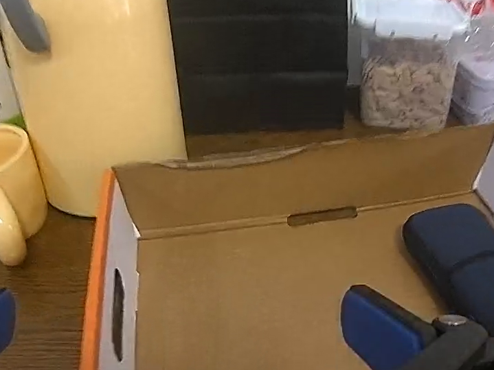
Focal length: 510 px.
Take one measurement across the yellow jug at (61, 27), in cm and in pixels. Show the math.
Physical size ≈ 13.1 cm
Opposite edges: (5, 42), (165, 1)
Size in pixels = √((165 - 5)² + (42 - 1)²) = 165 px
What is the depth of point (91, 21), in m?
0.359
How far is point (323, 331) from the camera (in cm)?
31.2
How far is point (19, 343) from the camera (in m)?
0.329
